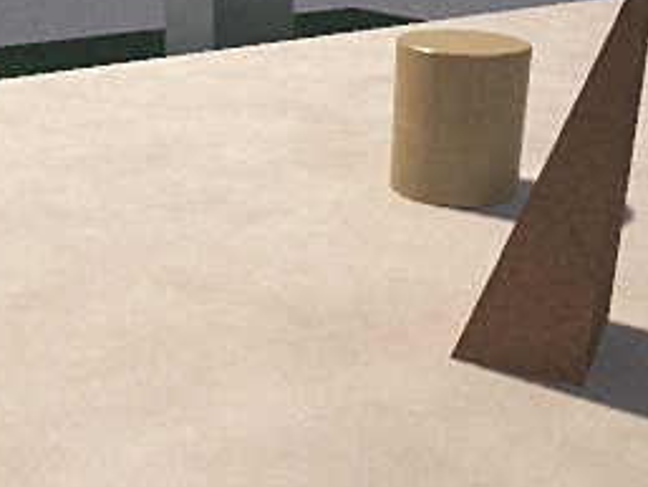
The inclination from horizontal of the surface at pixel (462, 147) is 90°.
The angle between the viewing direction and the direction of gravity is 68°.
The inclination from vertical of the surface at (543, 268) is 0°.
